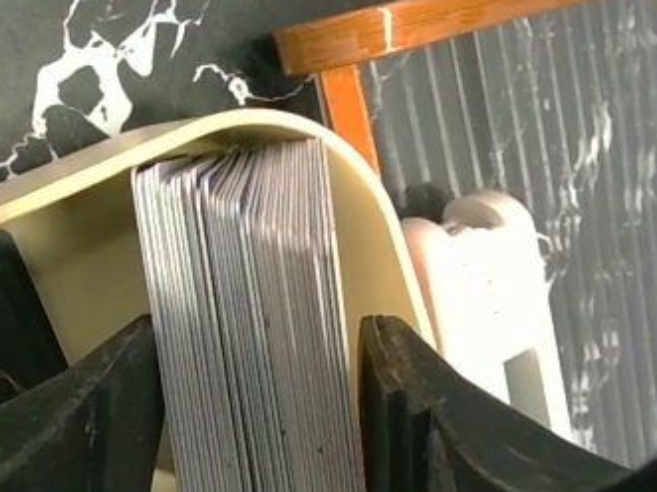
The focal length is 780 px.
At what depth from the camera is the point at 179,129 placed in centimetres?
13.6

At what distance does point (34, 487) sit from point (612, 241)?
0.258 metres

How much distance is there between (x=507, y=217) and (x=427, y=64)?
0.172ft

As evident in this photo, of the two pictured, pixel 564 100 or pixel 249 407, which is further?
pixel 564 100

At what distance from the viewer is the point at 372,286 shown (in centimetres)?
17.7

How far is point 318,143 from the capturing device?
0.478ft

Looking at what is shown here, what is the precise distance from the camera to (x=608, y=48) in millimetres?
278

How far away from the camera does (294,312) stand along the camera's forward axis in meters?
0.126

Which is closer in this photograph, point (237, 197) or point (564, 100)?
point (237, 197)

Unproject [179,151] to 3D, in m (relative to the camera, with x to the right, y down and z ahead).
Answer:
(-0.028, -0.018, 0.146)

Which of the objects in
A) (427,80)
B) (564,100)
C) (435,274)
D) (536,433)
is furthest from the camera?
(564,100)

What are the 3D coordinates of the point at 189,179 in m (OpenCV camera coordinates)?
(-0.024, -0.011, 0.132)

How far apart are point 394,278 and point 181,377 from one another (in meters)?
0.059

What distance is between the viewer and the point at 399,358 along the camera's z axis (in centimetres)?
11.6

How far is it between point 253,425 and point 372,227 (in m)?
0.056

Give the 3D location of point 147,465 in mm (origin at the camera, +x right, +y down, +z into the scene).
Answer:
(-29, 35, 124)

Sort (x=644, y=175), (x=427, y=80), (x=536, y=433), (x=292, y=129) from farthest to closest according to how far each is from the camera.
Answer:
1. (x=644, y=175)
2. (x=427, y=80)
3. (x=292, y=129)
4. (x=536, y=433)

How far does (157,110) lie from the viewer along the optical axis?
18.1cm

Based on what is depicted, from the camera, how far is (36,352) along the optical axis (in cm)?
15.5

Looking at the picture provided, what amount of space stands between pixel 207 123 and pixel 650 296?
22.7cm

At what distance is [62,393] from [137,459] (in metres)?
0.022

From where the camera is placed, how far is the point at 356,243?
173mm
